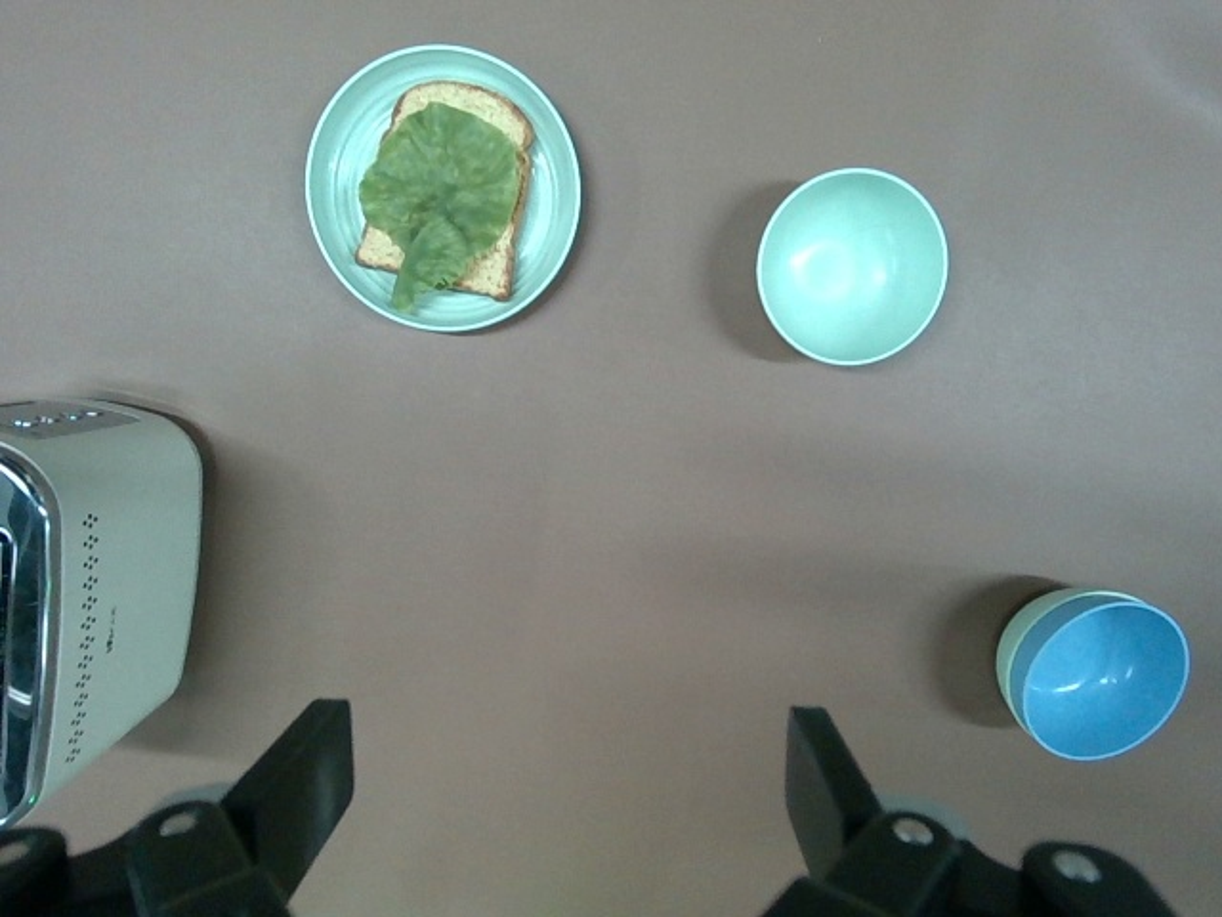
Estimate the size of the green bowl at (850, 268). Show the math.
Real size ≈ 13.5 cm
Opposite edges: (852, 169), (852, 363)
Size in the image = 363 - 169 = 194 px
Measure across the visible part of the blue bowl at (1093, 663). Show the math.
Real size ≈ 13.4 cm
Opposite edges: (1094, 591), (1094, 759)
Size in the image = 759 - 591 = 168 px
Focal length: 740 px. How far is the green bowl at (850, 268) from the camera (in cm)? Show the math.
Distance from the camera = focal length * real size / size in the image = 740 * 13.5 / 194 = 51.5 cm
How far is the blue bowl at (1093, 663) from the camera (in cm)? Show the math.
Distance from the camera = focal length * real size / size in the image = 740 * 13.4 / 168 = 59.0 cm
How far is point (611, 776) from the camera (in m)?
0.64
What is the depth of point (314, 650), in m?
0.62
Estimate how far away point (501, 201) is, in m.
0.53
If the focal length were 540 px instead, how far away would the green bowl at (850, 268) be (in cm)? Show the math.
Distance from the camera = focal length * real size / size in the image = 540 * 13.5 / 194 = 37.6 cm
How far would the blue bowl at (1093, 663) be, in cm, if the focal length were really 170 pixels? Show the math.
Distance from the camera = focal length * real size / size in the image = 170 * 13.4 / 168 = 13.6 cm
